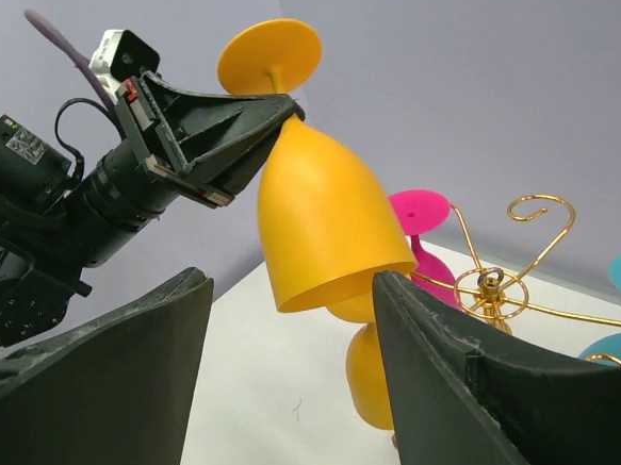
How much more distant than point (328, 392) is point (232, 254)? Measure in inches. 11
